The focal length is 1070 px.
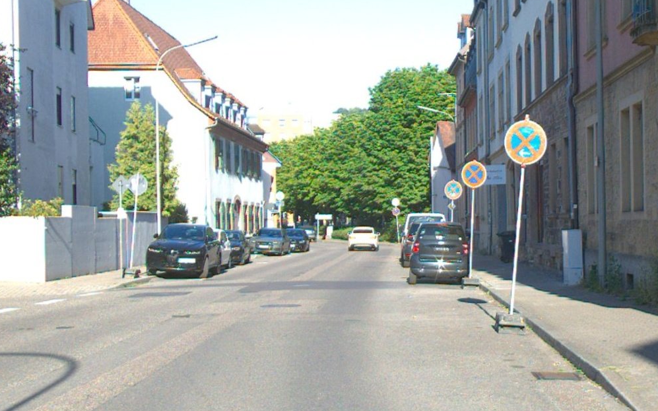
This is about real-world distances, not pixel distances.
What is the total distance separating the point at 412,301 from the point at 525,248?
16570mm

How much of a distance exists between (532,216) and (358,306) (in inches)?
585

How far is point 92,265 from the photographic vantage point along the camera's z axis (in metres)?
33.6

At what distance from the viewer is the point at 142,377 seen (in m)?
11.9

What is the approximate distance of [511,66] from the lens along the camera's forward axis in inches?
1454

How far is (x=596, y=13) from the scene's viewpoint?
821 inches

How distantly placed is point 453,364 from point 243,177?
185ft

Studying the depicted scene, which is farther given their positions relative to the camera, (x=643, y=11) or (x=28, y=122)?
(x=28, y=122)

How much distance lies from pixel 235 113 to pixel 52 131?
3486 centimetres

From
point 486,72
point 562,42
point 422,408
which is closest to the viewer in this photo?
point 422,408

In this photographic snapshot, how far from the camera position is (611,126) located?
69.0 feet

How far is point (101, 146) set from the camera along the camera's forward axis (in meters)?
47.9

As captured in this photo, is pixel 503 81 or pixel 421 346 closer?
pixel 421 346

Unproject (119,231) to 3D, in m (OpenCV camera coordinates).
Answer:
(-7.20, 0.86, 37.31)

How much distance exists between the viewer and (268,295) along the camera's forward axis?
23.2 m

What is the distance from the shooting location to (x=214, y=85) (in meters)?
65.8

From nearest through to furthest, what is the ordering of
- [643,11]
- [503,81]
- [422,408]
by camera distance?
[422,408]
[643,11]
[503,81]

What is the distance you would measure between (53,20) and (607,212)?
23.7m

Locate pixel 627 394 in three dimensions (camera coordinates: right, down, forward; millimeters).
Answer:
(2741, 1654, 9599)

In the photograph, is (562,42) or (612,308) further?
(562,42)

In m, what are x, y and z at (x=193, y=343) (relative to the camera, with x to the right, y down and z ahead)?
(-1.87, 1.82, 14.85)

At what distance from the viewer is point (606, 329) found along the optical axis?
1434 centimetres

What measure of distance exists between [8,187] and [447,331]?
55.5 feet
